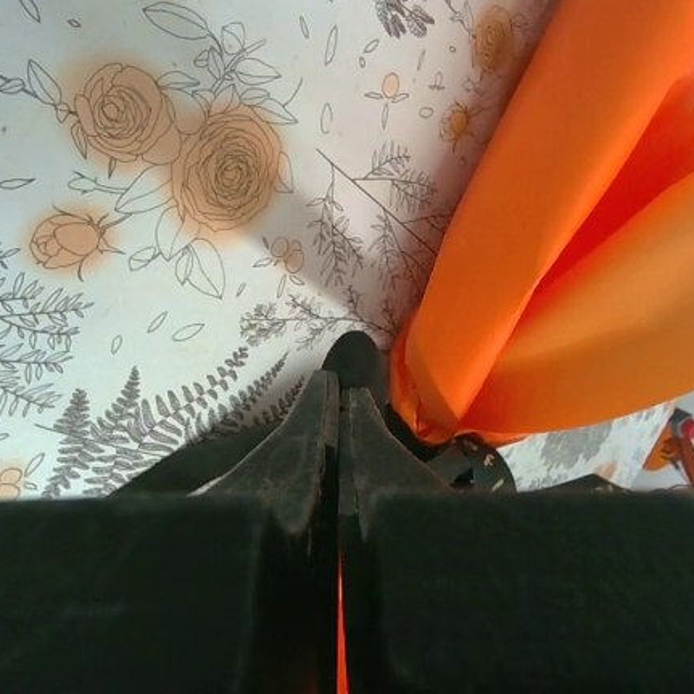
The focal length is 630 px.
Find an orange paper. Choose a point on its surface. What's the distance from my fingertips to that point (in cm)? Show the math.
Where the fingertips would meet: pixel (339, 388), depth ≈ 14.9 cm
Orange paper: pixel (632, 258), depth ≈ 24.3 cm
Forward = object depth − fingertip depth = 24.3 − 14.9 = 9.4 cm
Right of the fingertips ≈ 11.4 cm
Down from the fingertips ≈ -3.8 cm
Straight-line distance = √(forward² + right² + down²) = √(9.4² + 11.4² + (-3.8)²) = 15.3 cm
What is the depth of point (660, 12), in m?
0.217
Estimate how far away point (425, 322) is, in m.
0.276
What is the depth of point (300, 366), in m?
0.270
